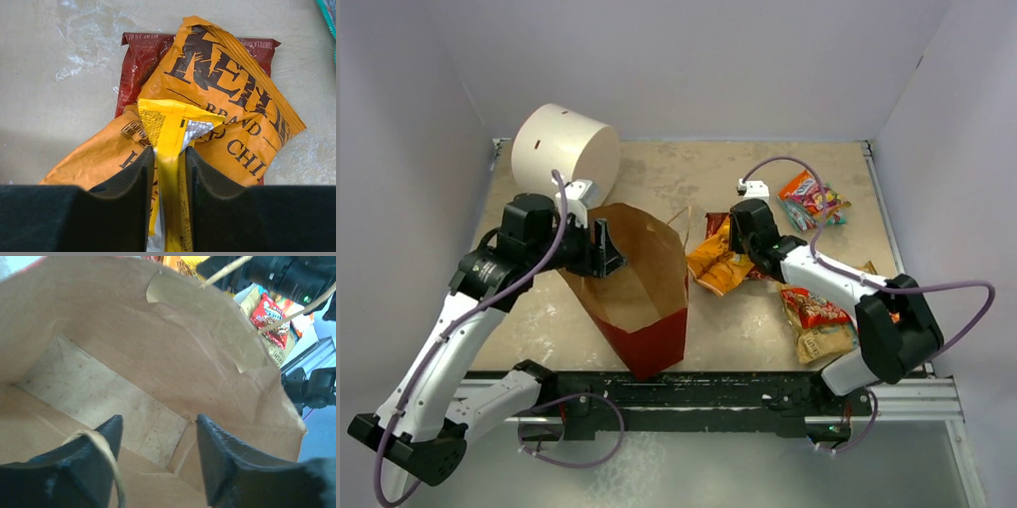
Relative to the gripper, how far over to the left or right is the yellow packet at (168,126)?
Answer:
0.1 cm left
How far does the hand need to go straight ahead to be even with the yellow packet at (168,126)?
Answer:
approx. 0.9 cm
